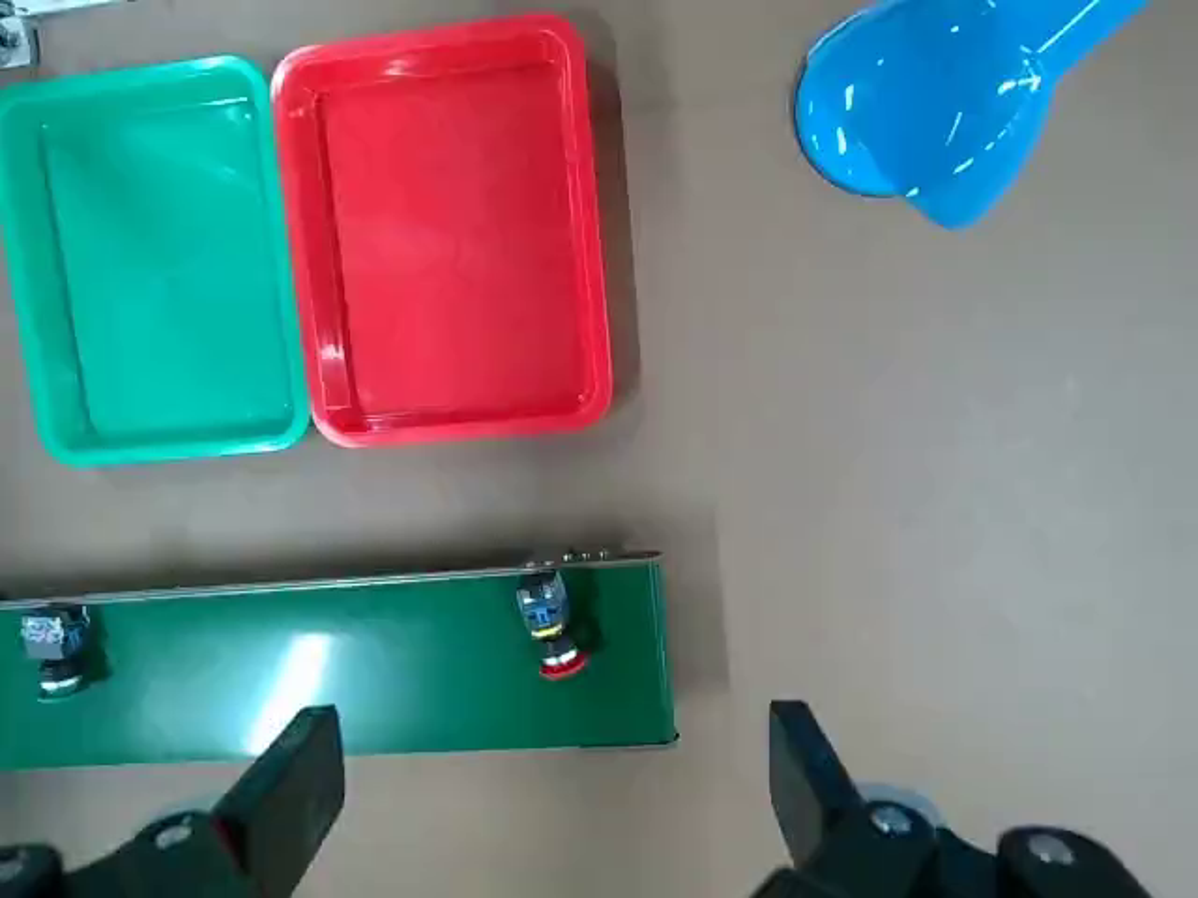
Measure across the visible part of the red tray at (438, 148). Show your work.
Physical span ≈ 26.2 cm
Edge pixels: (292, 254), (598, 216)
Span in pixels = √((598 − 292)² + (254 − 216)²) = 308 px
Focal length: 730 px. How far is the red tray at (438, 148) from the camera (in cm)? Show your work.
Depth = focal length × physical span ÷ span in pixels = 730 × 26.2 ÷ 308 = 62.1 cm
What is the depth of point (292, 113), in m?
0.60
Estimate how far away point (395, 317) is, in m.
0.64
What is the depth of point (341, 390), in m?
0.64
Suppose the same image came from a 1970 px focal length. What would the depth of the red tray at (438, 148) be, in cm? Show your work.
Depth = focal length × physical span ÷ span in pixels = 1970 × 26.2 ÷ 308 = 167.6 cm
